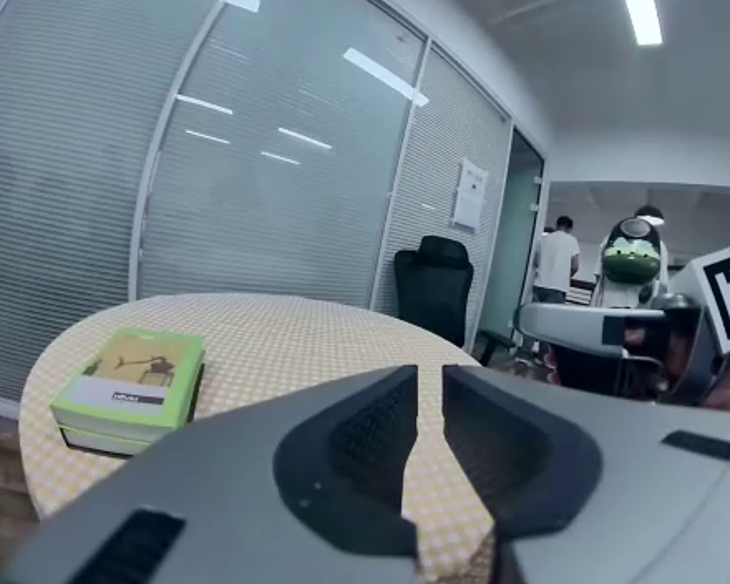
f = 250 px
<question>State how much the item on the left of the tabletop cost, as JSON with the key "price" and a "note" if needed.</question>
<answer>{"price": null, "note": "The photo doesn't show what it cost."}</answer>
<question>Quick one: depth of the point at (468, 196), in feet? Tell me briefly.</question>
<answer>I'd estimate 5.1 feet.</answer>
<question>Compare the depth of pixel (251, 384) and pixel (384, 128). Which is farther? Tell me briefly.</question>
<answer>pixel (384, 128)</answer>
<question>I want to know how far the black chair at (433, 289) is from the camera. (in feet) Tell me briefly.</question>
<answer>4.5 feet from the camera.</answer>
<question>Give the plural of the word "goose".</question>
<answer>Geese</answer>
<question>Camera distance of pixel (538, 266), in feet? Tell me briefly.</question>
<answer>It's roughly 7.8 feet from the lens.</answer>
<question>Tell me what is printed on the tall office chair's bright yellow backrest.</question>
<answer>The chair's backrest is black, not yellow.</answer>
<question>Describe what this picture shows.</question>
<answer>A gripper's two jaws reach over a round table with a checkered cover and a green book-like box on it, in an office with glass partitions, a chair and people in the background.</answer>
